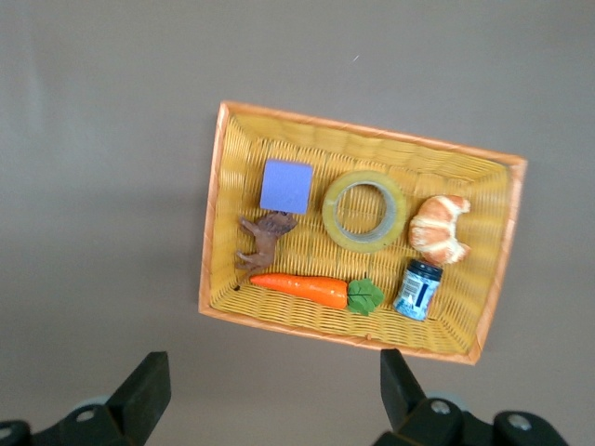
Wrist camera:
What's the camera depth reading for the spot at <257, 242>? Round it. 50cm
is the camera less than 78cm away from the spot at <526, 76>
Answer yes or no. Yes
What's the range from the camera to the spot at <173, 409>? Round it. 56cm
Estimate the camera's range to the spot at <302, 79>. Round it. 49cm
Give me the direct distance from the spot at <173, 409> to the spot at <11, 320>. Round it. 28cm
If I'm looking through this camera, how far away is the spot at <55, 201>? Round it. 52cm
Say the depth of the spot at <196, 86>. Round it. 50cm
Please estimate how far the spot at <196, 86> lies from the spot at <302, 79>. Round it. 15cm
